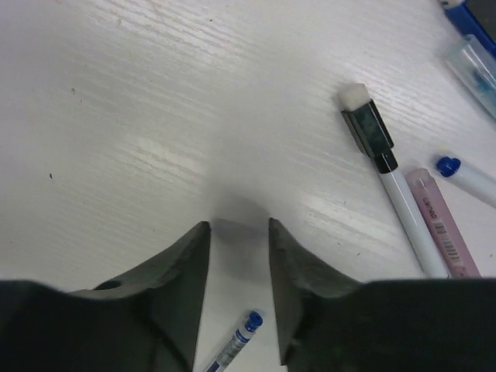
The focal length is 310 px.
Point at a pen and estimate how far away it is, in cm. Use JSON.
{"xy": [442, 225], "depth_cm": 14.5}
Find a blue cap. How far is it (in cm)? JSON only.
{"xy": [448, 166], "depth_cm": 13.8}
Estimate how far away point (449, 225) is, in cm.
14.6
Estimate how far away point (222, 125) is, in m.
0.140
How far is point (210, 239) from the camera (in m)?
0.151
